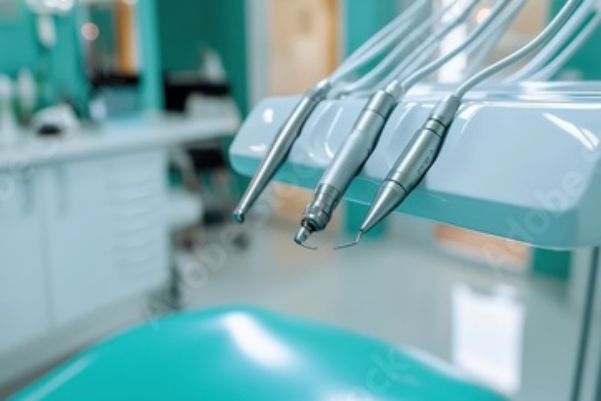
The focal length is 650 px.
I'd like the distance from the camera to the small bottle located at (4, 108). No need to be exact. About 2.0 metres.
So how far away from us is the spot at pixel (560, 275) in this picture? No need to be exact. About 2.3 metres.
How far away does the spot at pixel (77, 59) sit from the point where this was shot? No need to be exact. About 2.3 metres.
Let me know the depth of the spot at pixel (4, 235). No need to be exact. About 1.6 metres.
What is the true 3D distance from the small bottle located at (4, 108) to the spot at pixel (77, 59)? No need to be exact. About 0.4 metres.
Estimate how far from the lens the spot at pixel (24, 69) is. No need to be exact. About 2.1 metres.
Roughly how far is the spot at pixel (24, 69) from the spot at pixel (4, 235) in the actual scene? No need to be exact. About 0.7 metres.
